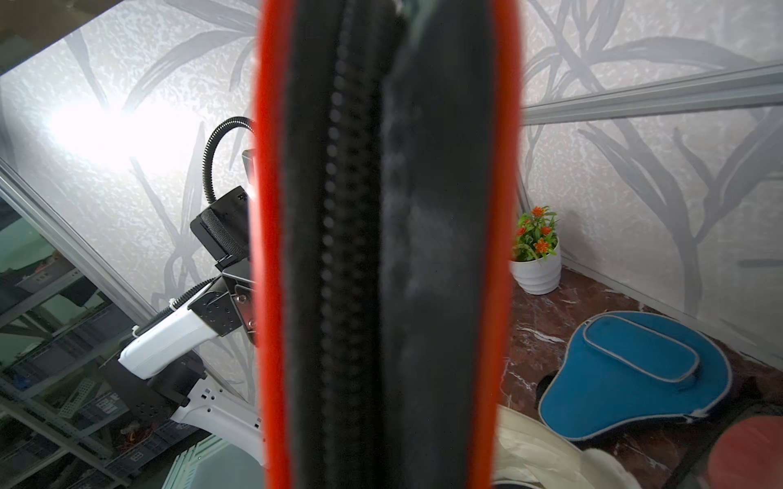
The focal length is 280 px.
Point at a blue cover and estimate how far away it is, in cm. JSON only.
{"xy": [642, 367], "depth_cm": 43.5}
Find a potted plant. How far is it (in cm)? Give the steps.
Location: (536, 265)
Edge pixels: (533, 209), (537, 294)
Span in pixels = √((537 − 533)² + (294 − 209)²) = 85 px
Physical span ≈ 20.1 cm
Depth = focal length × physical span ÷ span in pixels = 280 × 20.1 ÷ 85 = 66.2 cm
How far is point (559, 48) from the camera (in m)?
0.489
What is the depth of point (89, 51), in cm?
53.7
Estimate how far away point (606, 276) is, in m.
0.664
